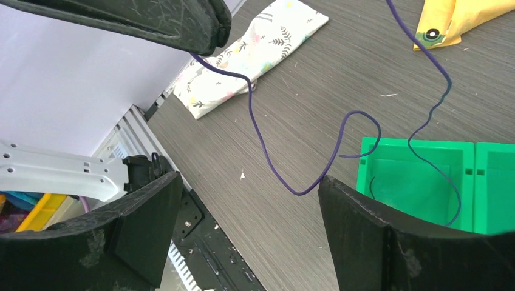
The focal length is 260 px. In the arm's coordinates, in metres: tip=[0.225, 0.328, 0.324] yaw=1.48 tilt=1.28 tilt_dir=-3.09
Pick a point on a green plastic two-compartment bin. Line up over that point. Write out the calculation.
Green plastic two-compartment bin: pixel (410, 187)
Going straight down, the gripper lands at: (340, 225)
Offset right in the image: about 0.105 m
Offset up in the image: about 0.047 m
Image right, in the arm's axes = (cos(yaw), sin(yaw)) = (cos(1.48), sin(1.48)) = (0.091, 0.996)
Image up, in the arm's axes = (-sin(yaw), cos(yaw)) = (-0.996, 0.091)
Move = offset right * image right + offset up * image up = 0.105 * (0.091, 0.996) + 0.047 * (-0.996, 0.091) = (-0.037, 0.109) m
Target = tip + move = (0.225, 0.328) + (-0.037, 0.109) = (0.188, 0.437) m
Distance to move = sqrt((-0.037)^2 + 0.109^2) = 0.115 m
Lined up already (within 0.02 m)? 0.115 >= 0.02, so no
